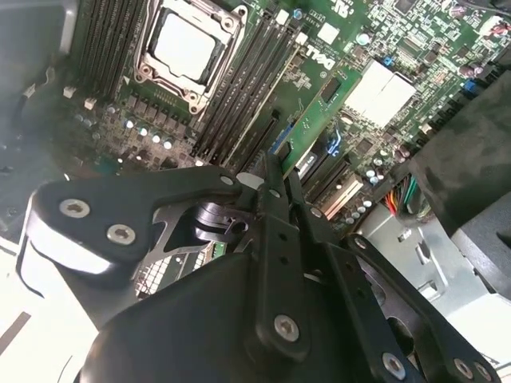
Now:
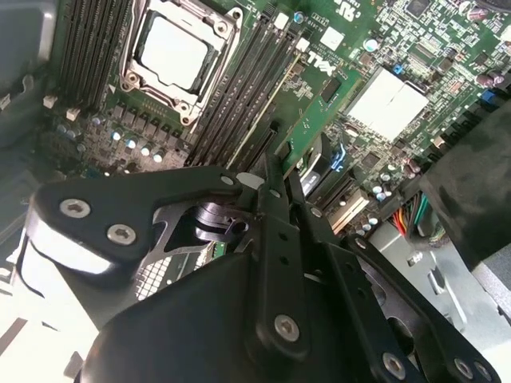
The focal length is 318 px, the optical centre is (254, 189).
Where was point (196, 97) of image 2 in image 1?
[203, 88]
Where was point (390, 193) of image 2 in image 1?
[382, 177]
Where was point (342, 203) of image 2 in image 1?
[338, 187]
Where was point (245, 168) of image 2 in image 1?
[248, 156]
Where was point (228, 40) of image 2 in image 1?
[234, 34]
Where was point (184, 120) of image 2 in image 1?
[193, 109]
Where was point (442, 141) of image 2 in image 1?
[429, 128]
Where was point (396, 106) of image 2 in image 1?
[386, 95]
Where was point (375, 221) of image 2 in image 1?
[369, 203]
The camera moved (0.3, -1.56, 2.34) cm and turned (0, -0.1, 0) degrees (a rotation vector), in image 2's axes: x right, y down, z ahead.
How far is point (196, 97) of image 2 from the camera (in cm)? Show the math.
In image 1: (203, 88)
Lens distortion: small
Without the rotation = (203, 88) rotated by (0, 0.1, 0) degrees = (204, 88)
Shift in y = 88 - 97 = -9 px, too small to triangulate
Depth ≈ 25.5 cm
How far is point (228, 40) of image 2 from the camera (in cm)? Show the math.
In image 1: (234, 34)
Lens distortion: small
Without the rotation = (234, 34) rotated by (0, 0.1, 0) degrees = (235, 34)
Shift in x = 235 - 228 = 7 px, too small to triangulate
Depth ≈ 23.2 cm
